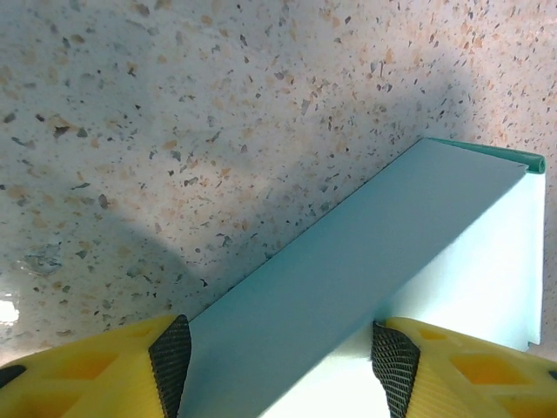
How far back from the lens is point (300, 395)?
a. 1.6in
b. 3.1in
b. 3.1in
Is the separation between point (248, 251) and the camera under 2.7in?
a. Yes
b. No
b. No
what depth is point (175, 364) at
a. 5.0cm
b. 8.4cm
b. 8.4cm
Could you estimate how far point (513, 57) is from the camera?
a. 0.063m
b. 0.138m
b. 0.138m
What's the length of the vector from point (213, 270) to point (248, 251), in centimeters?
1.3cm
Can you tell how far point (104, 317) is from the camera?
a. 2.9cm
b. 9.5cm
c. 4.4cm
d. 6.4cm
b. 9.5cm
